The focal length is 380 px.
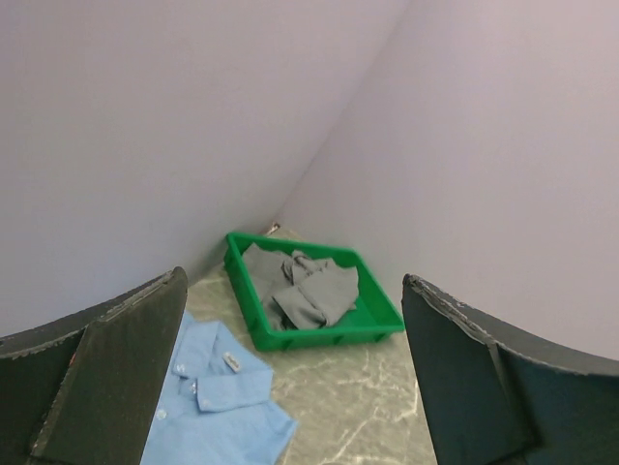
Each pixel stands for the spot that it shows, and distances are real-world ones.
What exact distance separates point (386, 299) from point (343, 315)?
0.11 m

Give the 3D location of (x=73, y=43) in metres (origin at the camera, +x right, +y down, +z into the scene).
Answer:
(-0.147, -0.121, 0.236)

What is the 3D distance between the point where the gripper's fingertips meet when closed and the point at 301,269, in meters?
0.63

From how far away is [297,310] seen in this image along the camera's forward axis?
2.190ft

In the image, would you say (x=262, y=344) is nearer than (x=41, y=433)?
No

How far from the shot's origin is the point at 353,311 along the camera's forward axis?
2.843 ft

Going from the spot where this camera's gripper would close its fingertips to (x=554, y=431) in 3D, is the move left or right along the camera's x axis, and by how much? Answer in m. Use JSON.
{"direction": "right", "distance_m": 0.045}

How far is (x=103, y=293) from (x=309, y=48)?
417 mm

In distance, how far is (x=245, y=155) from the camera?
0.56 meters

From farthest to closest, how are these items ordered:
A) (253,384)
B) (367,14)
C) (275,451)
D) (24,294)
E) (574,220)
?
(574,220)
(367,14)
(253,384)
(275,451)
(24,294)

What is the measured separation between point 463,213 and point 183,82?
0.69 metres

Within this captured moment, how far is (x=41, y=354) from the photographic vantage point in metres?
0.07

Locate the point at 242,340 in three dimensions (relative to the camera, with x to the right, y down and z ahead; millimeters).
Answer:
(-111, 178, 638)

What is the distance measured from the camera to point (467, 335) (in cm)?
8.8

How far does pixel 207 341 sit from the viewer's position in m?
0.56

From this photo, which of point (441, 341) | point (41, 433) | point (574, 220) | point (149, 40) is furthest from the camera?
point (574, 220)

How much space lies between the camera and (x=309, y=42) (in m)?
0.51

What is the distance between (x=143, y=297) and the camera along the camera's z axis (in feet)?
0.37

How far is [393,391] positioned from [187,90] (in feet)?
2.12

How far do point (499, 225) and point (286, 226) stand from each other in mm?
517

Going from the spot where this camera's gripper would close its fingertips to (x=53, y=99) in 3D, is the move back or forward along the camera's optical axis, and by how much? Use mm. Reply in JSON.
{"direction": "forward", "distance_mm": 98}

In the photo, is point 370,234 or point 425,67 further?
point 370,234

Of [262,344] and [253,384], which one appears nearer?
[253,384]

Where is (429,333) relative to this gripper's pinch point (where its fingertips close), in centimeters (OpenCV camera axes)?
(4.3, 1.3, -3.3)

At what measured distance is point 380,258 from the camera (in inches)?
37.50

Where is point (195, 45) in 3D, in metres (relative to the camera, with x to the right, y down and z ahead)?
(-0.098, -0.166, 0.328)

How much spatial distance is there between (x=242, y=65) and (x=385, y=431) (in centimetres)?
61.1
